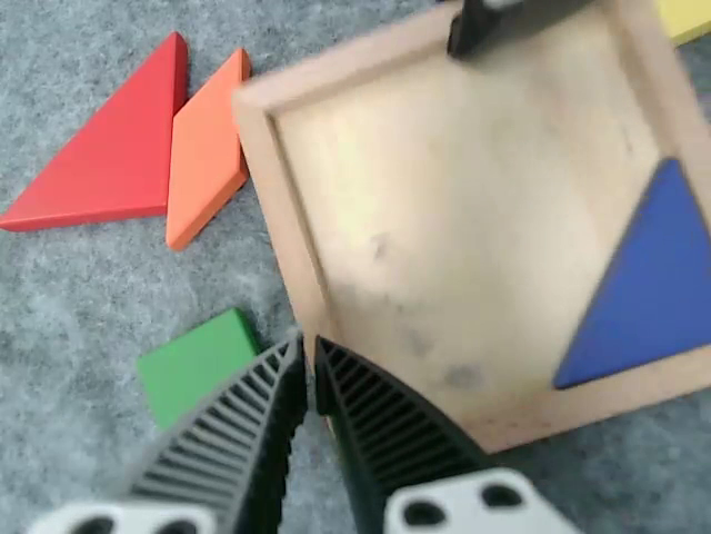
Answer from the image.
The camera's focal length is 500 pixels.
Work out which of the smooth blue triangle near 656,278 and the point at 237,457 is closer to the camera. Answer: point at 237,457
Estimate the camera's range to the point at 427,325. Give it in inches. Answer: 5.7
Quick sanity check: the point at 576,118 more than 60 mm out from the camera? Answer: Yes.
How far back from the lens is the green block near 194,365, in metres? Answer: 0.147
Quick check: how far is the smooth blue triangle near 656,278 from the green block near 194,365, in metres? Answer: 0.129
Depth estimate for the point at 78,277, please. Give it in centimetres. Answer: 16.8
